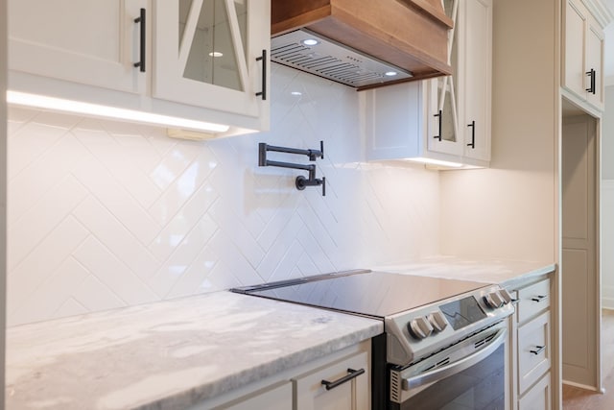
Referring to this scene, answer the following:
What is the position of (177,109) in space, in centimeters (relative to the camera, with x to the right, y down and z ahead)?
(-33, -24, 117)

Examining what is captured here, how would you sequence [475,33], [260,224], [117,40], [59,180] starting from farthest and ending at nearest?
[475,33] → [260,224] → [59,180] → [117,40]

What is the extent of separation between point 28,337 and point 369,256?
1.63 meters

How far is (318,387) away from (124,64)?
0.87 m

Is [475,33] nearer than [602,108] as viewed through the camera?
Yes

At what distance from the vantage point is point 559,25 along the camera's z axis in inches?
101

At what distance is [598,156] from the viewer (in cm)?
314

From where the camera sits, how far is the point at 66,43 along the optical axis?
95cm

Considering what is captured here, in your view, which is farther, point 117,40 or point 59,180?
point 59,180

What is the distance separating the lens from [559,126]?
255 cm

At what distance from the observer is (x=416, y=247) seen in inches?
108

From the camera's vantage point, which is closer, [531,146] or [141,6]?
[141,6]

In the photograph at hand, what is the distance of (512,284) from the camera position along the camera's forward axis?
202 cm

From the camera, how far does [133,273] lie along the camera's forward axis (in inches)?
55.2

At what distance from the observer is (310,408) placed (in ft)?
3.46

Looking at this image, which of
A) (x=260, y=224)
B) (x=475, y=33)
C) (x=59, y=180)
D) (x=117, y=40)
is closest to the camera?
(x=117, y=40)

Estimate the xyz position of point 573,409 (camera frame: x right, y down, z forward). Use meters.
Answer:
(1.63, 1.25, 2.81)

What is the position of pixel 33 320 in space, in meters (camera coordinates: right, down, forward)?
(-0.70, 0.30, 1.18)

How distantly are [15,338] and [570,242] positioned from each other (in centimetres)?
333

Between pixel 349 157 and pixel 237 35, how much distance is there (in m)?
1.04

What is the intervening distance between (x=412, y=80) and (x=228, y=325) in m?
1.44

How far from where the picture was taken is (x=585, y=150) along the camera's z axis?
3.19 meters

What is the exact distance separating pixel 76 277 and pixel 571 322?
10.3 ft
